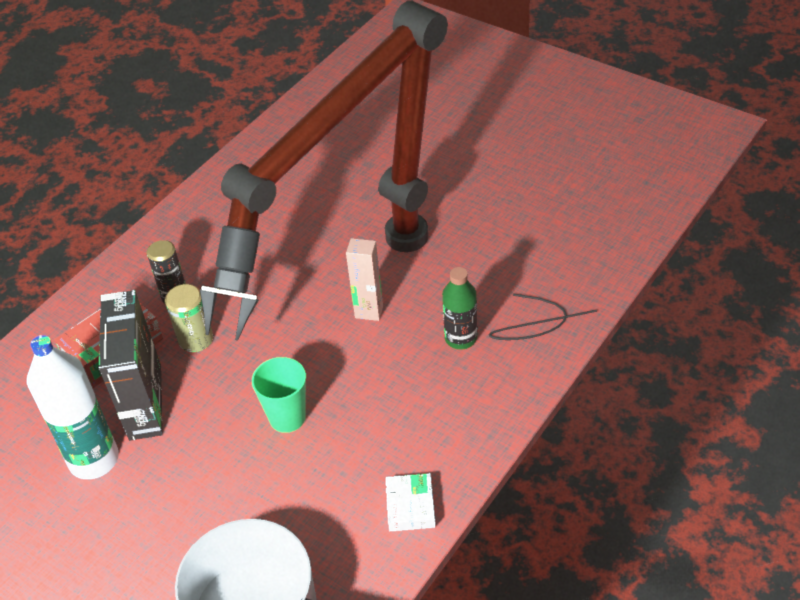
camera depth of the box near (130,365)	6.1 feet
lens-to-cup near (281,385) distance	6.6 feet
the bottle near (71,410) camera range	6.0 feet
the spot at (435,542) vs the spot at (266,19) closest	the spot at (435,542)
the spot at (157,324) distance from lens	7.0 feet
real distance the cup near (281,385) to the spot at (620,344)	4.7 feet
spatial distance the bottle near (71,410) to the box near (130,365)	0.4 feet
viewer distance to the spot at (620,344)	10.4 feet
